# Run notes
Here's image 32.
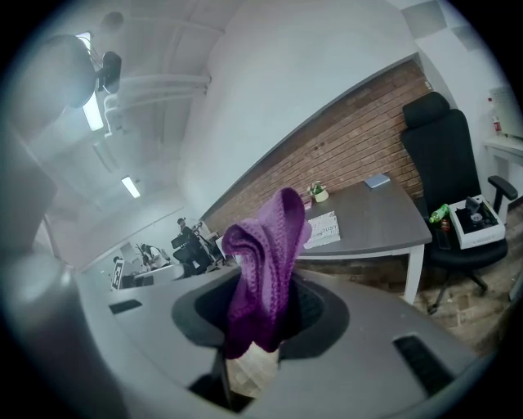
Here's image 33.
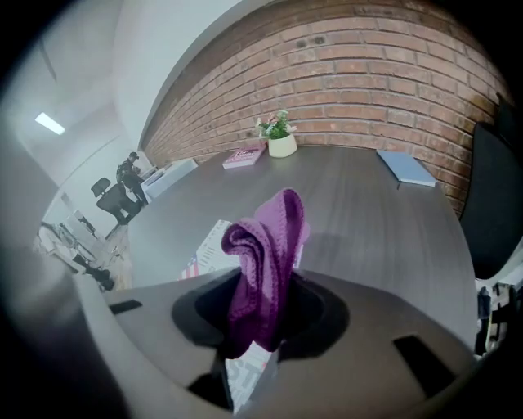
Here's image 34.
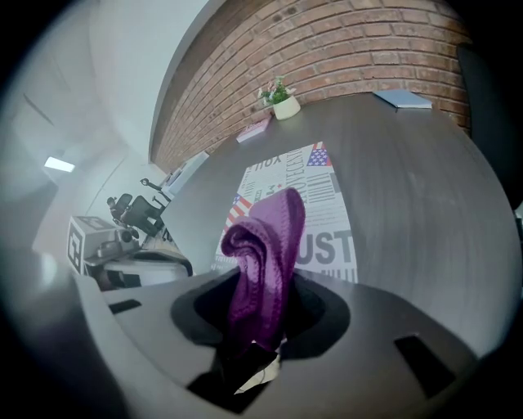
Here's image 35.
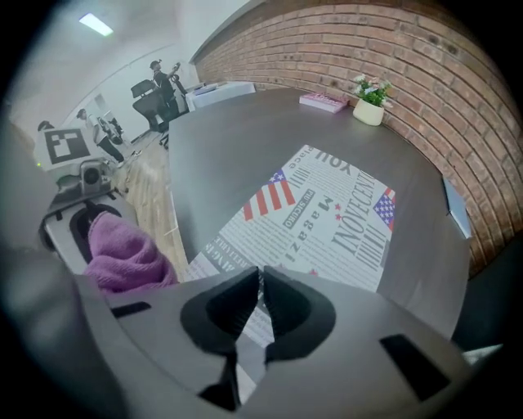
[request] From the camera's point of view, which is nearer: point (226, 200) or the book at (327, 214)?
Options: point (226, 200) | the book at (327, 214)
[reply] the book at (327, 214)
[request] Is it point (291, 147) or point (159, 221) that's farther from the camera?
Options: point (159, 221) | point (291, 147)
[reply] point (159, 221)
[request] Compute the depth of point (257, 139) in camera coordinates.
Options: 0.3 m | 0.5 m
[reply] 0.3 m
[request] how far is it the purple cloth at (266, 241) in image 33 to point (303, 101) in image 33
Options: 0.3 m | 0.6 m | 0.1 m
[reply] 0.6 m
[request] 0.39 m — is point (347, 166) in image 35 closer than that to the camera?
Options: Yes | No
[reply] Yes
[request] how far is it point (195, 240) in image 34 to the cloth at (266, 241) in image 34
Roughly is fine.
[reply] 0.3 m
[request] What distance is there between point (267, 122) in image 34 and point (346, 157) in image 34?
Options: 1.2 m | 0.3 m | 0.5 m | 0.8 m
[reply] 0.5 m
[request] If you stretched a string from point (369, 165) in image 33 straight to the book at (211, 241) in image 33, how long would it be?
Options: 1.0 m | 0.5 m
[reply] 0.5 m
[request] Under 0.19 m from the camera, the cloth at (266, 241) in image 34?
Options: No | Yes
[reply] Yes
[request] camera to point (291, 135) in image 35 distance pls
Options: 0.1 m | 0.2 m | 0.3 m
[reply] 0.3 m
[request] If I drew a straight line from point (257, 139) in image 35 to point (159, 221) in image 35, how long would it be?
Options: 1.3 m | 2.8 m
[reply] 1.3 m
